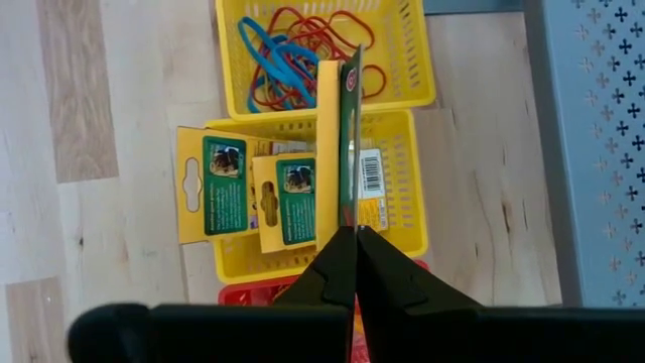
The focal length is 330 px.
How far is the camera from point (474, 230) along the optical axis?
0.312 meters

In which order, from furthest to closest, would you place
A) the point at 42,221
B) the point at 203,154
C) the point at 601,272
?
the point at 42,221 > the point at 203,154 > the point at 601,272

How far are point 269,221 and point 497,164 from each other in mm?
230

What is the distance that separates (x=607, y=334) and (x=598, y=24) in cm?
19.1

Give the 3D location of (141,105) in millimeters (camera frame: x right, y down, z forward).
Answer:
(-152, -66, 274)

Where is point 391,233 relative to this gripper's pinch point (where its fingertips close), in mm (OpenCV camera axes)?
(48, 23, 165)

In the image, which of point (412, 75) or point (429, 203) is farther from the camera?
point (429, 203)

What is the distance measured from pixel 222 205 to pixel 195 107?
112 millimetres

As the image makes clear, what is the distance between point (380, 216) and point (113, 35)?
27.0 centimetres

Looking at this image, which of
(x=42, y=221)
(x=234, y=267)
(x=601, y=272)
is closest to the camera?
(x=601, y=272)

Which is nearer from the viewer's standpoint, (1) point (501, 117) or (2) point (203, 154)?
(2) point (203, 154)

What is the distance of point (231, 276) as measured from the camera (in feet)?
0.736

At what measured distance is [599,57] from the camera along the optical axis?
160 millimetres

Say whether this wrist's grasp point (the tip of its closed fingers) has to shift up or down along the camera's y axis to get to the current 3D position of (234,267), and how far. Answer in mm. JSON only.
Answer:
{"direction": "down", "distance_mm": 40}

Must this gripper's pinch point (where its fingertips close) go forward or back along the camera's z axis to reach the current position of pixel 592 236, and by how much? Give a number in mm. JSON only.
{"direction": "forward", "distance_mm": 46}

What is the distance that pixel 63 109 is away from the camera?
0.265 m

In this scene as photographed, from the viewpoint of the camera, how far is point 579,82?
0.158 meters

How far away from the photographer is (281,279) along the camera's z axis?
0.230 metres

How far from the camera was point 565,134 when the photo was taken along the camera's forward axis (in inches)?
6.14

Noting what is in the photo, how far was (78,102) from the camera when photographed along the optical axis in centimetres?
26.6

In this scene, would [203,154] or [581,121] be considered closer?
[581,121]

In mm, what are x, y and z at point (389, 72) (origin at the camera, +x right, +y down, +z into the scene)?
(62, -102, 298)

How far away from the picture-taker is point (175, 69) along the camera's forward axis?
0.915ft

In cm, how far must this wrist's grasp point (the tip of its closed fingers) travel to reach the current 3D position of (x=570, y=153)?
12.3

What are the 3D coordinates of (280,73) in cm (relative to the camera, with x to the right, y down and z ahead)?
(-3.2, -8.6, 25.5)

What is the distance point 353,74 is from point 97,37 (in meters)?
0.270

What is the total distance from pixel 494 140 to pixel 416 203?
134 mm
